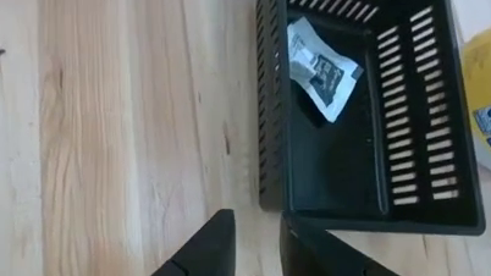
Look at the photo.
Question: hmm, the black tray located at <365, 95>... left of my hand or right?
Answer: right

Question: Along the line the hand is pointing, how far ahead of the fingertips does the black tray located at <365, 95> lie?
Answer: 0.159 m

